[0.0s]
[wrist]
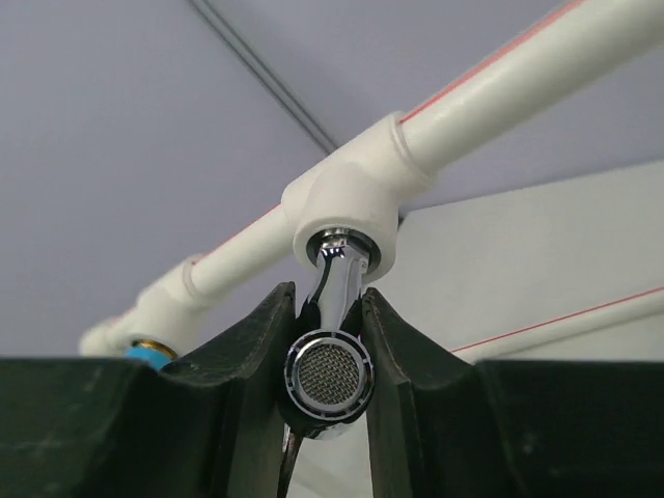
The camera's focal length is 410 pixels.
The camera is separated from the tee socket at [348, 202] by 144 mm.
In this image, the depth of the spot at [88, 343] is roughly 316 mm.
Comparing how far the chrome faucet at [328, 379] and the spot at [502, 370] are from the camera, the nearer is the spot at [502, 370].
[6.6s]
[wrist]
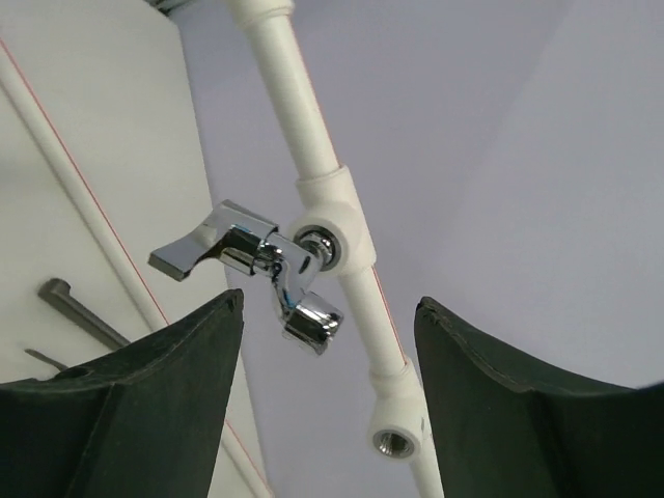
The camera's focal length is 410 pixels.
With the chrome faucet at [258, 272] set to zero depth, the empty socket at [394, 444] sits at 102 mm.
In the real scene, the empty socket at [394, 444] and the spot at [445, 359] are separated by 212 mm, point to point.
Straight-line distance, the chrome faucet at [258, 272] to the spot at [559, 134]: 590 mm.
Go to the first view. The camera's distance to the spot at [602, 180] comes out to 588 mm.
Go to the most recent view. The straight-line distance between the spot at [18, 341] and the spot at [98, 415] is 463 mm.
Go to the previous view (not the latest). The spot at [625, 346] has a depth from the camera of 420 mm.
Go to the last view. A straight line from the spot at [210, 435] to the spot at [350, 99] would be 672 mm long.
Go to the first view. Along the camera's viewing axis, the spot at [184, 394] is 44 mm out.
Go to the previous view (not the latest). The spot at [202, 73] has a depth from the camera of 739 mm.
